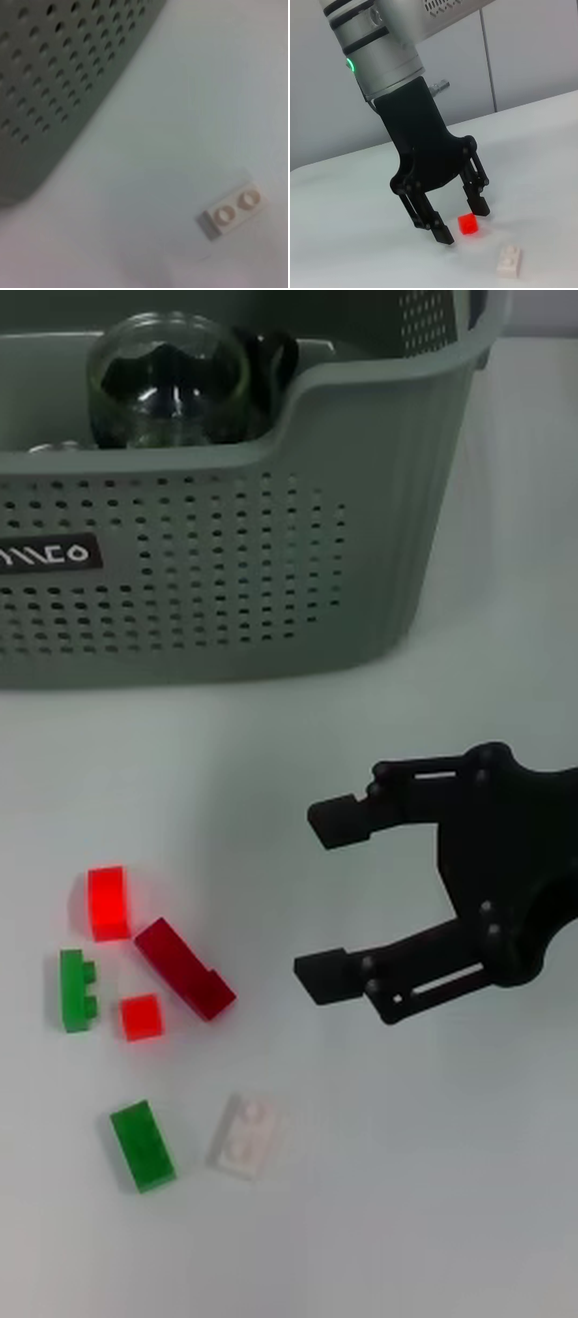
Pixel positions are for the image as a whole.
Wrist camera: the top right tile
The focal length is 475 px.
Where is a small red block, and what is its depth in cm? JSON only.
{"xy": [468, 223], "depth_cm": 45.5}
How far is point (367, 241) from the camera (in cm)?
49.2
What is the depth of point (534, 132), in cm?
60.4
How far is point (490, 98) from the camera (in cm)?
73.5
